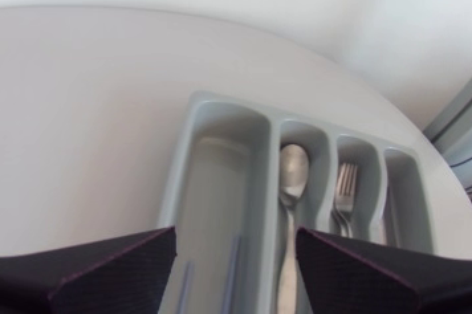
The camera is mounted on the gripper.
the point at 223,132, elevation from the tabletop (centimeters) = 2.0
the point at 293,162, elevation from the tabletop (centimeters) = 2.9
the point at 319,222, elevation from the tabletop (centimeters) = 2.7
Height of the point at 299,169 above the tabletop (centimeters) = 2.6
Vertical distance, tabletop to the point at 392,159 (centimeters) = 4.6
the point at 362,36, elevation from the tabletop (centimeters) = 2.9
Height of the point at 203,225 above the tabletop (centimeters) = 0.0
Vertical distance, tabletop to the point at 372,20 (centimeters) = 7.5
